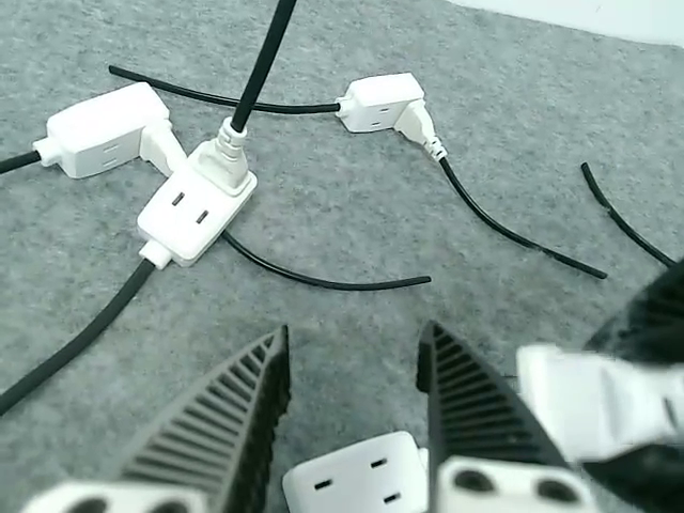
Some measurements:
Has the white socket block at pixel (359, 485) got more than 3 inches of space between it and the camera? yes
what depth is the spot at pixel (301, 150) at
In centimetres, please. about 25.7 centimetres
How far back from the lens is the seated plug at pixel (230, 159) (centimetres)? about 20.5 centimetres
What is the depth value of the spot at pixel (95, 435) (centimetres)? about 17.0 centimetres
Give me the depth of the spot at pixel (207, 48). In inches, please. about 10.7 inches
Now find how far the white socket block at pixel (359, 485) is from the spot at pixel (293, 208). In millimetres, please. about 127 millimetres
